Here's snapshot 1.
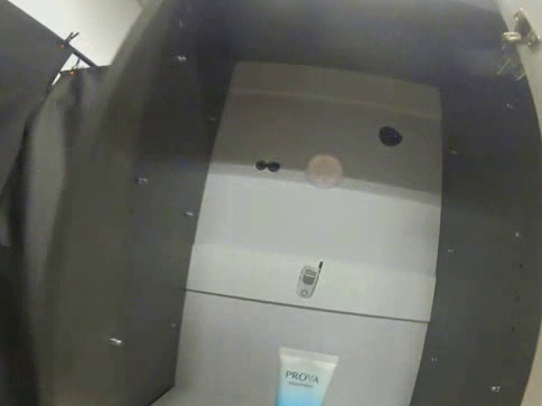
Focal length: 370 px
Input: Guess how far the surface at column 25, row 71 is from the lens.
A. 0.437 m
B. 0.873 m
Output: B
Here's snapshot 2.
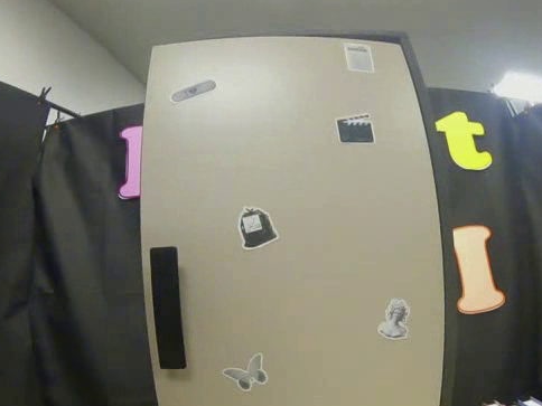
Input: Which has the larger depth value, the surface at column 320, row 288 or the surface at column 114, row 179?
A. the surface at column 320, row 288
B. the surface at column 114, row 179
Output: B
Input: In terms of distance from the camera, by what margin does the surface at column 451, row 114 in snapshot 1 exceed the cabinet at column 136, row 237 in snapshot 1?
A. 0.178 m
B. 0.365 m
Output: A
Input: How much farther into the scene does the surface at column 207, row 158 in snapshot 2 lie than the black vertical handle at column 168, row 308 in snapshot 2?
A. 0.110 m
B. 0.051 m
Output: B
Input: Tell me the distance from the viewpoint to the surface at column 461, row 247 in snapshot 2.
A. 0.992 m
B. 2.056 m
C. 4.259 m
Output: A
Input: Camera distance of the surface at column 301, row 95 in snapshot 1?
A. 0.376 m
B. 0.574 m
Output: B
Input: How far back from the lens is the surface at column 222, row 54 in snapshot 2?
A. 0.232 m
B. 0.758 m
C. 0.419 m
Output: C
